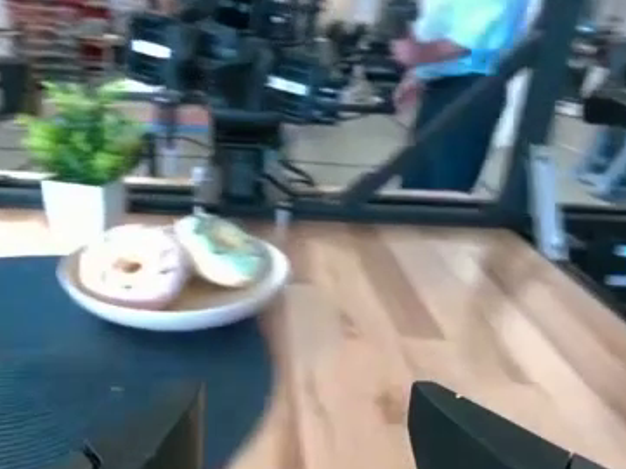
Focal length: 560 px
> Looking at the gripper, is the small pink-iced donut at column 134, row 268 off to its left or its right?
left
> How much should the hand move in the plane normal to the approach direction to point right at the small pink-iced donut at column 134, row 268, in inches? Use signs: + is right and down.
[-5, 3]
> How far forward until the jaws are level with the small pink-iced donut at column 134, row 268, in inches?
14
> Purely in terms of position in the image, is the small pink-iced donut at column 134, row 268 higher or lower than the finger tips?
higher
